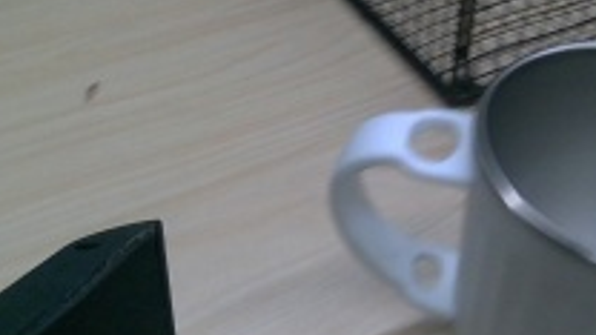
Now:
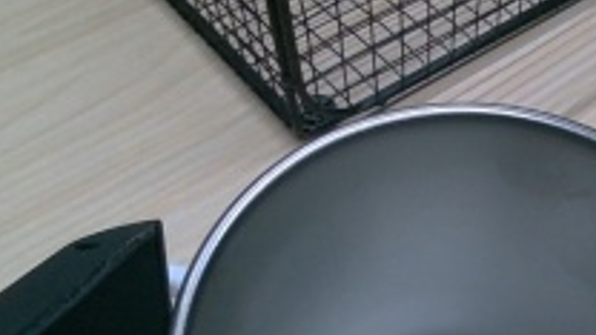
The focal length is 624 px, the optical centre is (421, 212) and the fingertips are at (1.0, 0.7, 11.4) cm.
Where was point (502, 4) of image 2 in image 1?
out of view
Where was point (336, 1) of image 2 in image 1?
[504, 4]
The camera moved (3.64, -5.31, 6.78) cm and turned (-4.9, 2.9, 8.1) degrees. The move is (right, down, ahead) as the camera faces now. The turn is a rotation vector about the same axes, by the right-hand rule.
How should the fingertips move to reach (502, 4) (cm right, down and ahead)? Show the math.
In image 1: out of view, so can't triangulate
Estimated depth ≈ 28.2 cm
Right of the camera = (x - centre x) · depth / focal length = (502 - 421) · 28.2 / 624 = 3.7 cm
Down from the camera = (y - centre y) · depth / focal length = (4 - 212) · 28.2 / 624 = -9.4 cm
Offset = (right, down, depth) - fingertips = (3.7, -9.4, 28.2) - (1.0, 0.7, 11.4) = (2.7, -10.1, 16.8) cm
Between the fingers? no
